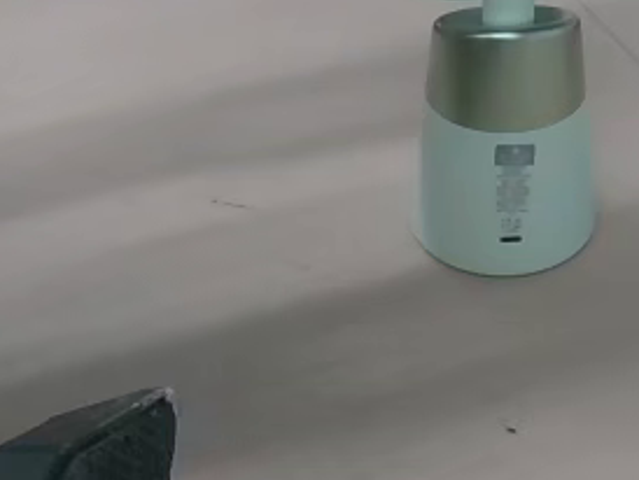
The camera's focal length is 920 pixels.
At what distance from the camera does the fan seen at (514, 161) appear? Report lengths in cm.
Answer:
Around 34.3 cm.
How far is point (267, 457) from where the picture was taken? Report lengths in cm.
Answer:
Close to 31.5 cm.
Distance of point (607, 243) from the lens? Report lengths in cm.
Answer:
Its depth is about 37.7 cm.
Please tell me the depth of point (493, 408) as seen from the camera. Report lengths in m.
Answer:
It's roughly 0.318 m from the lens.
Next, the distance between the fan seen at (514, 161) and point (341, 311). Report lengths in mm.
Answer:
Roughly 90 mm in a straight line.
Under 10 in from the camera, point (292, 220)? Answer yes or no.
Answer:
No
